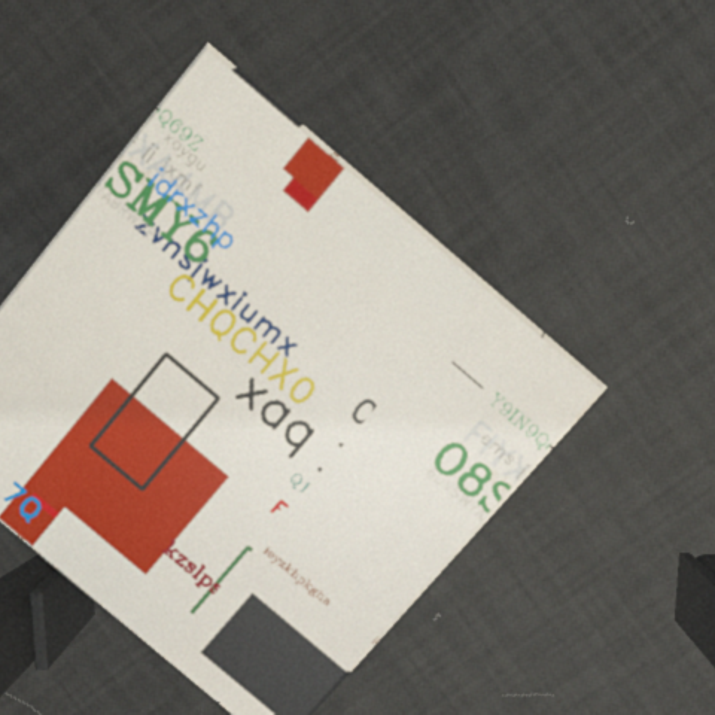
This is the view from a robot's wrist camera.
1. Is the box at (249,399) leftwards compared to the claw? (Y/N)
Y
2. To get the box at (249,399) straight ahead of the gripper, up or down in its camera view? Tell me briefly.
I'd say up.
